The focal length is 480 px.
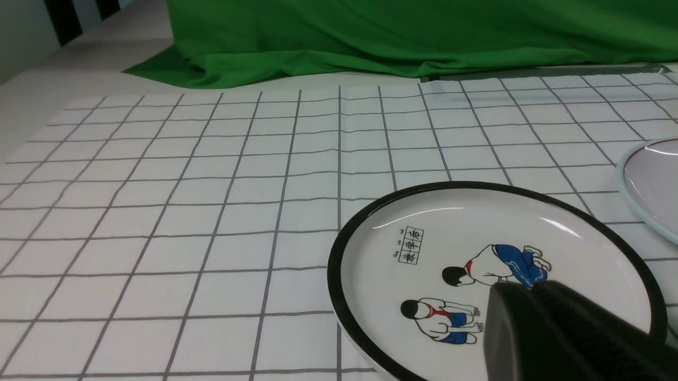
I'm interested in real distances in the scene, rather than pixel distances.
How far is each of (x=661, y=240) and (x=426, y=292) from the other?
175 mm

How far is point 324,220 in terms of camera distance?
36.3cm

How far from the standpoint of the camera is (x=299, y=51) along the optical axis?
0.609 meters

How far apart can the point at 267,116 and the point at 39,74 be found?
14.25 inches

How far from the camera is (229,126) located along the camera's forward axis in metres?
0.499

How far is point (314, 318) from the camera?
285 mm

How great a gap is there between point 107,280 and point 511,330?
0.959ft

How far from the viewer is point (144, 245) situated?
0.347 meters

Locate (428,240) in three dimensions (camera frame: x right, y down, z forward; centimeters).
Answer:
(6.1, 3.0, 32.9)

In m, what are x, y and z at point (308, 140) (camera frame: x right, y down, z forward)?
(-0.032, -0.055, 0.468)

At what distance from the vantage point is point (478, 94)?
0.537m

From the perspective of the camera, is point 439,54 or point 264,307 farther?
point 439,54

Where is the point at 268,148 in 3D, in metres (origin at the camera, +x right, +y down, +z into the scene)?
(-0.069, -0.046, 0.458)

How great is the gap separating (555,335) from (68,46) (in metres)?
0.842

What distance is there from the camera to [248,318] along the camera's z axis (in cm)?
28.7

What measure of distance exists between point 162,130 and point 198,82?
0.371ft

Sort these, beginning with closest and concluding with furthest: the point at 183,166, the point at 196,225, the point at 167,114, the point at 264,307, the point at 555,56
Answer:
the point at 264,307 → the point at 196,225 → the point at 183,166 → the point at 167,114 → the point at 555,56

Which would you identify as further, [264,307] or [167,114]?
[167,114]

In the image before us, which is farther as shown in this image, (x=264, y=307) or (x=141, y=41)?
(x=141, y=41)

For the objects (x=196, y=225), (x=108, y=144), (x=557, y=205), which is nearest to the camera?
(x=557, y=205)

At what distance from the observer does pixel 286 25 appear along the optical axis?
1.963 ft

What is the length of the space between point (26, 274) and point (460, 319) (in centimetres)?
28.7

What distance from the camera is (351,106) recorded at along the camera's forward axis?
0.528 metres
